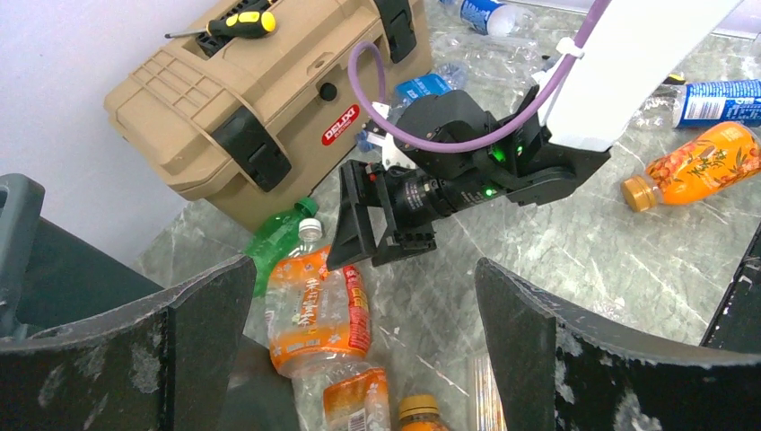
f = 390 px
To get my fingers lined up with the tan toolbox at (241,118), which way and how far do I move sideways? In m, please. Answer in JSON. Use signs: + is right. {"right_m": -0.148}
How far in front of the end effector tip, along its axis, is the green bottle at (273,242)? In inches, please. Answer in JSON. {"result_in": 8.7}
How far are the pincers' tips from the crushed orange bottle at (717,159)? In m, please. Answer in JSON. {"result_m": 0.425}
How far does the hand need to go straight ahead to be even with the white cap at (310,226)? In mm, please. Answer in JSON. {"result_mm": 235}
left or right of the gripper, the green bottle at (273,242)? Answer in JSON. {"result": "left"}
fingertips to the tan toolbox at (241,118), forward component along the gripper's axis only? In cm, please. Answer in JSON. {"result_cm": 27.1}
